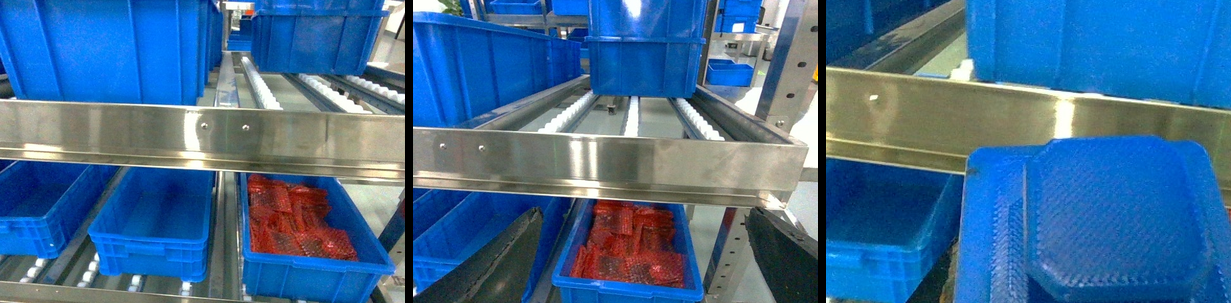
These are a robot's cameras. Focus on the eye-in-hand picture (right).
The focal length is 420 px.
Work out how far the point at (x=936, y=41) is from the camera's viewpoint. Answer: Close to 55 cm.
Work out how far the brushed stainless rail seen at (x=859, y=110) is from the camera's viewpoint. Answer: Close to 40 cm.
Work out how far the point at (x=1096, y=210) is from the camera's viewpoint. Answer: Close to 7 cm.
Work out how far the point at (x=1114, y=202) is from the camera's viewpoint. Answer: Close to 7 cm.
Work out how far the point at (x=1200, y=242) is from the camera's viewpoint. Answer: Close to 6 cm.
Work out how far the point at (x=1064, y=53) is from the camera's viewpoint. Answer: Close to 40 cm.
